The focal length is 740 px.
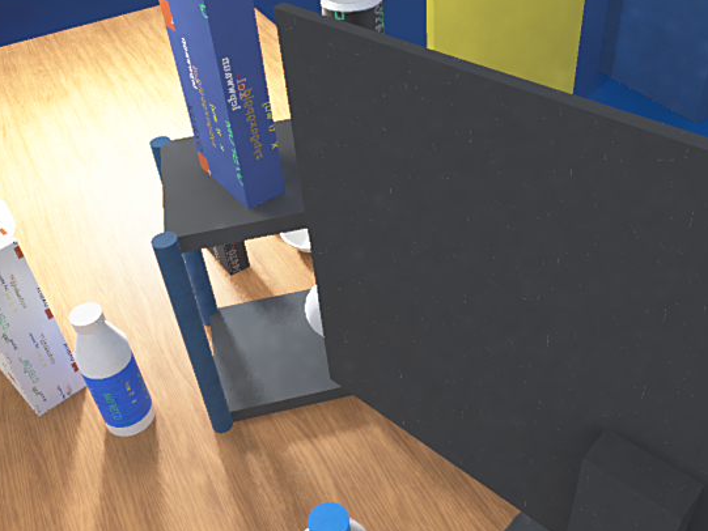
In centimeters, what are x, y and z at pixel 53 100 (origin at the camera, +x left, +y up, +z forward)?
(55.0, 30.3, 136.1)

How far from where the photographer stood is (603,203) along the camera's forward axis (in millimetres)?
332

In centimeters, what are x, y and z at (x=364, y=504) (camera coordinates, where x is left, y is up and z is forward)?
(-1.0, -22.4, 70.1)

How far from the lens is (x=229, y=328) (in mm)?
862

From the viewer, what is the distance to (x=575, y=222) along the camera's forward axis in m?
0.35

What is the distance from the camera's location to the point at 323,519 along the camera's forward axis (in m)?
0.54

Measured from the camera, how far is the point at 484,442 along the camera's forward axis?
51.4 centimetres

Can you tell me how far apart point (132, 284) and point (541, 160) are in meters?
0.72

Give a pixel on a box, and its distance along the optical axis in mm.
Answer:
[221,75], 555 mm

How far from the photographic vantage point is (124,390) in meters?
0.74

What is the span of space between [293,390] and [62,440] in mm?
248

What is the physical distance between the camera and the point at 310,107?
0.45 meters

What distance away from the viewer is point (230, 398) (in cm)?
78.6

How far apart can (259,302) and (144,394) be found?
0.595 feet

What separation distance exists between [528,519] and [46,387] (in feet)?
1.68
